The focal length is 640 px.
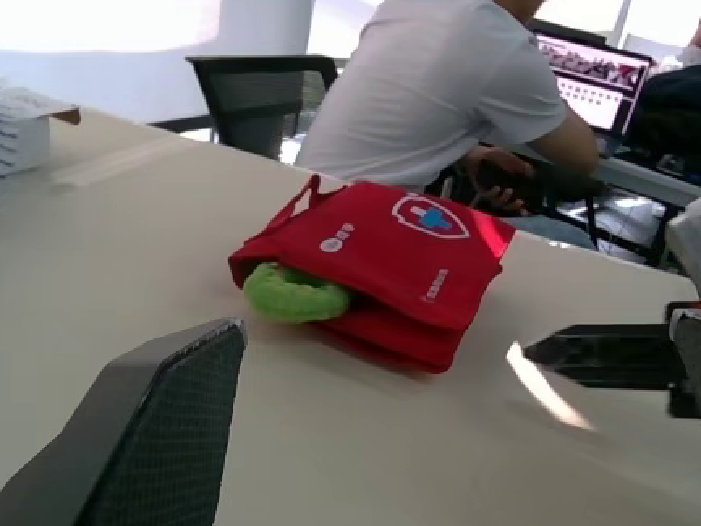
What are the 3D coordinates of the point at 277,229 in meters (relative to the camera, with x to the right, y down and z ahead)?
(-0.046, -0.021, 0.421)

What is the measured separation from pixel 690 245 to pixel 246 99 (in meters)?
0.968

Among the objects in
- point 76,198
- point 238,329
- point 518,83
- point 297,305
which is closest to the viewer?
point 238,329

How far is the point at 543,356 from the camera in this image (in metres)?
0.389

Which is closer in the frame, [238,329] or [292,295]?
[238,329]

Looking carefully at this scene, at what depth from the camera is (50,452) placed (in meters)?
0.066

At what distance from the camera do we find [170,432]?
7.5 centimetres

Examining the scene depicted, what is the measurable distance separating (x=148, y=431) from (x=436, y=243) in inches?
15.01

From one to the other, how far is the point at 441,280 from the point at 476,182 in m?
0.771

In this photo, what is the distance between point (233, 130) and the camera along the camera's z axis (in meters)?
1.128

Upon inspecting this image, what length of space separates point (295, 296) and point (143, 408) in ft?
1.021

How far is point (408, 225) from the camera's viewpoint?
45.1 centimetres

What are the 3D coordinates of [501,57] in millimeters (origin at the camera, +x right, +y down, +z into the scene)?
(232, -314, 968)

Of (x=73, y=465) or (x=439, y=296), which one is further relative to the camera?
(x=439, y=296)

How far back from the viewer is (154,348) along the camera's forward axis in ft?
0.282

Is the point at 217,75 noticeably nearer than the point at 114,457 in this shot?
No

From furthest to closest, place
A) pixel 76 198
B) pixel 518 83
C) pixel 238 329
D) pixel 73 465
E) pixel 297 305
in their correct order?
pixel 518 83, pixel 76 198, pixel 297 305, pixel 238 329, pixel 73 465

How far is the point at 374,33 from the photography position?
1.050 metres

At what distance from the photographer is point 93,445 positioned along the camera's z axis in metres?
0.066

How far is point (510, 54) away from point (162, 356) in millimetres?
988

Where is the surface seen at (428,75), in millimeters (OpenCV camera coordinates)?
(121, -287, 978)

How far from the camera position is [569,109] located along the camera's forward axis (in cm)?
105.6
